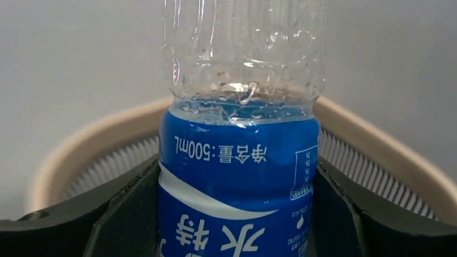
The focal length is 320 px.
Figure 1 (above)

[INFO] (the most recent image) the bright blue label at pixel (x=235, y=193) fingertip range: 1.8 inches.
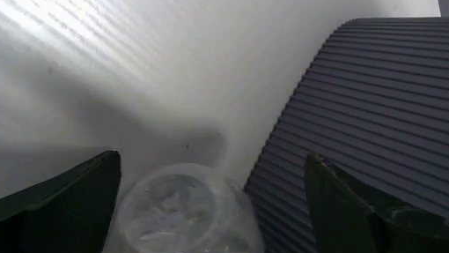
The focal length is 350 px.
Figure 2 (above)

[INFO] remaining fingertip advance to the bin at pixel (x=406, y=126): 0.9 inches.
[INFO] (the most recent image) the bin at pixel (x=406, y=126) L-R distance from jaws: 3.7 inches to the right.
